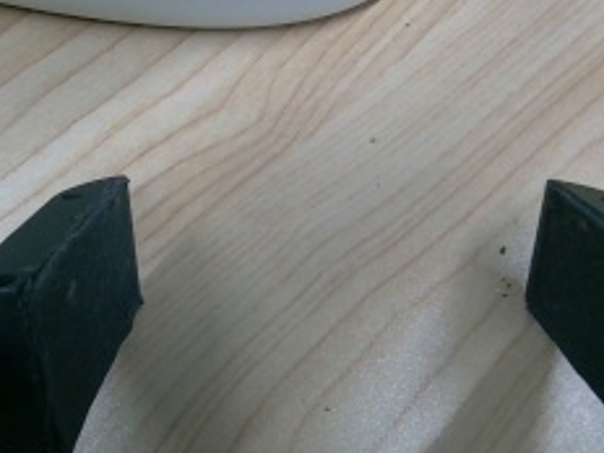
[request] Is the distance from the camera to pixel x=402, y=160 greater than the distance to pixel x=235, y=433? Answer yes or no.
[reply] Yes
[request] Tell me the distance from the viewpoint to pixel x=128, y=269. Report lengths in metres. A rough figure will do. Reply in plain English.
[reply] It's 0.09 m away.
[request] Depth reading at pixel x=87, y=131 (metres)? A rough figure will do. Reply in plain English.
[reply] It's roughly 0.12 m from the lens.
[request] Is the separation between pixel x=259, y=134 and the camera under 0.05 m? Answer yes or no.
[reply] No
